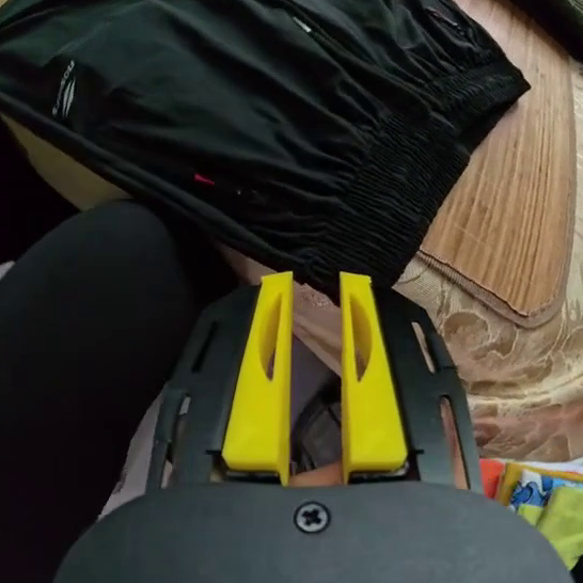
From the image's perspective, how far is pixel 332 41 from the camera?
28.6 centimetres

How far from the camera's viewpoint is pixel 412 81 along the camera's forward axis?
29.5cm

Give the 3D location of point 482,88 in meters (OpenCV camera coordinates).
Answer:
(0.261, -0.286, 0.305)

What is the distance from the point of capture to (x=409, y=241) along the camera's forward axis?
287 millimetres

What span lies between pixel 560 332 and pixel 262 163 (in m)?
0.440

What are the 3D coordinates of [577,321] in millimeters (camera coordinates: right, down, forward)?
(415, 46, 310)

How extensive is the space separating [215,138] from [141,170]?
8.3 centimetres

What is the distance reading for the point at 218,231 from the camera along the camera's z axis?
27.7 cm

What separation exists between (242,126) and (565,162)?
532mm

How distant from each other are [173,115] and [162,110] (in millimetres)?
15

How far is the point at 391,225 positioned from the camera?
11.19 inches

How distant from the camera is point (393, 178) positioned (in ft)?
0.942

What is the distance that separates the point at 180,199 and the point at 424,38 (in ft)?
1.295

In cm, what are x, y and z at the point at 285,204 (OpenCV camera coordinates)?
(-0.6, -8.3, 28.0)

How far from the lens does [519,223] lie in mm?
319

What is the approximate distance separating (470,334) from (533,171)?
0.916ft

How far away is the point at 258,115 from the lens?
0.266 metres

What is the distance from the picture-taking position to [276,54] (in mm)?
274
